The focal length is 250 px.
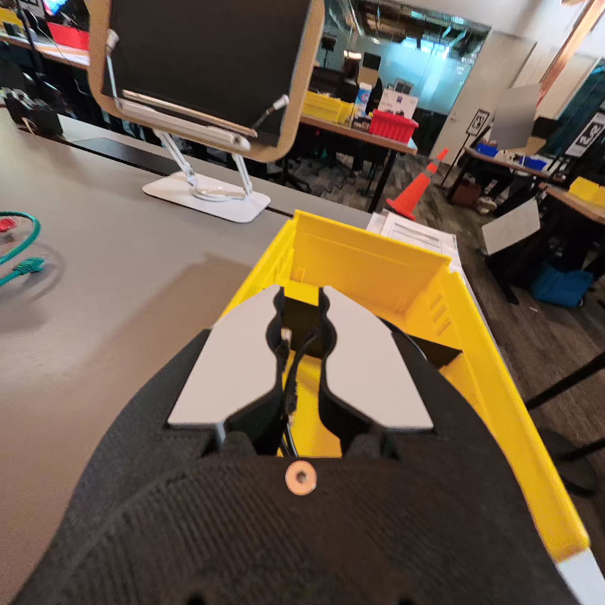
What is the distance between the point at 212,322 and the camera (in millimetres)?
300

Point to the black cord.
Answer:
(291, 383)

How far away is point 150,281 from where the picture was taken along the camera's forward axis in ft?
1.07

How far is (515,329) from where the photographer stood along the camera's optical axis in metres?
1.72

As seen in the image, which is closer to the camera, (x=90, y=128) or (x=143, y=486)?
(x=143, y=486)

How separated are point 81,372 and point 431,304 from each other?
0.38 m

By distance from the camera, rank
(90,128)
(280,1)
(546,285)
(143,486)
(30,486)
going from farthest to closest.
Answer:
(546,285), (90,128), (280,1), (30,486), (143,486)

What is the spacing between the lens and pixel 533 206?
1.95 m

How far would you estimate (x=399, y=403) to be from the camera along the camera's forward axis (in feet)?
0.23

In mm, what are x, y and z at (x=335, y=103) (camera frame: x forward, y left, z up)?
(1489, -193, 1167)

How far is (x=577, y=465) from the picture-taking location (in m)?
1.03

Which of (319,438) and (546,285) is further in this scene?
(546,285)

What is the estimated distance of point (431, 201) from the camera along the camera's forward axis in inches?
144.95

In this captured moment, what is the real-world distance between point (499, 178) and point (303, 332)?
4759mm

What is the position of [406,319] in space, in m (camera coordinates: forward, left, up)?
(0.377, -0.155, -0.025)

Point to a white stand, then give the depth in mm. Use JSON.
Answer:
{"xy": [209, 199], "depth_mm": 520}

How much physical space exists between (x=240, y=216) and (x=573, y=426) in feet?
5.78

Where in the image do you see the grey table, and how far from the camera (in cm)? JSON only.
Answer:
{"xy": [131, 294], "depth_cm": 30.4}

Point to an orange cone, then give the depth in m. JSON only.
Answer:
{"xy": [416, 190], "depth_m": 2.727}

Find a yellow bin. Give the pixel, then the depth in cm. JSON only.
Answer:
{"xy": [360, 255], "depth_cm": 34.9}

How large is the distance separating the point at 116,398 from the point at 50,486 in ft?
0.21

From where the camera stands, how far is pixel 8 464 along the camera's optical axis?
172 millimetres

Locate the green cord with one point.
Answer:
[26, 265]
